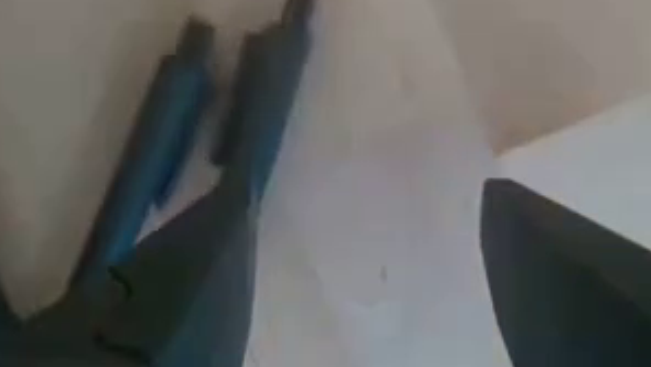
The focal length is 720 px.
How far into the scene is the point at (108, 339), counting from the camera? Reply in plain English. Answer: Its depth is about 64mm.
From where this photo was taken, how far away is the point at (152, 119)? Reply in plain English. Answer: The depth is 150mm.
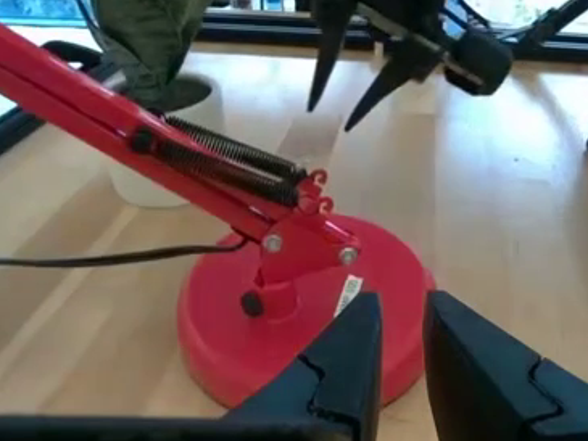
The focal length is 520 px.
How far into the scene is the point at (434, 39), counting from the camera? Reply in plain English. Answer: Its depth is about 355mm.
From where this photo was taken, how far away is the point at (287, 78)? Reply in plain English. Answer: The depth is 626mm.
